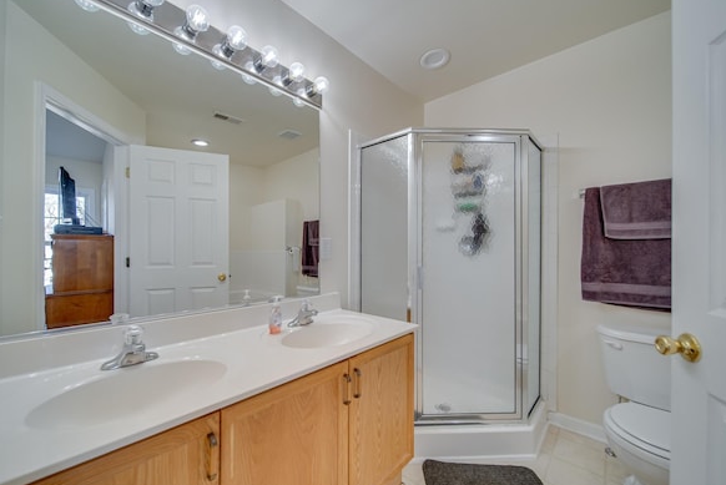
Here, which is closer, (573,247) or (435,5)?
(435,5)

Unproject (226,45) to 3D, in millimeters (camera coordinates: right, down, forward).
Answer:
(-615, -879, 1275)

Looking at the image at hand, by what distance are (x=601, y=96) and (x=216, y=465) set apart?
2614 mm

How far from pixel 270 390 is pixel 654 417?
1.66 meters

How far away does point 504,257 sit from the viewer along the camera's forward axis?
6.22 feet

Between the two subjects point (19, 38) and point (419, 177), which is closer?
point (19, 38)

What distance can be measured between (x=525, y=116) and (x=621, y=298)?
4.38 feet

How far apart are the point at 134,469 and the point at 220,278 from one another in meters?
0.79

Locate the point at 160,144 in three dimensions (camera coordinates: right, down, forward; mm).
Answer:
(-824, -397, 1130)

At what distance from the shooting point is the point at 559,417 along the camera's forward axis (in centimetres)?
191

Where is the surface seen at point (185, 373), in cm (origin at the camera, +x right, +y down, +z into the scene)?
(-59, 43, 90)

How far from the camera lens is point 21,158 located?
31.8 inches

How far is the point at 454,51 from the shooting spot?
195 centimetres

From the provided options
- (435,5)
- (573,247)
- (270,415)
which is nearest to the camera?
(270,415)

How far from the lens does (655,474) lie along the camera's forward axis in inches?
42.1

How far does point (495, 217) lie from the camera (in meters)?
1.92

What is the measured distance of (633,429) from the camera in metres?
1.20

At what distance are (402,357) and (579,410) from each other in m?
1.44

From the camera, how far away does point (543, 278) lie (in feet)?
6.56

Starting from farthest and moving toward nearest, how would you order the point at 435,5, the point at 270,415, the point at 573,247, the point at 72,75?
the point at 573,247
the point at 435,5
the point at 72,75
the point at 270,415

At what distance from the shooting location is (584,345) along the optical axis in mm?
1851

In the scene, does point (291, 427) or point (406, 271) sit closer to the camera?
point (291, 427)

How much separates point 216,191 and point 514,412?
81.5 inches
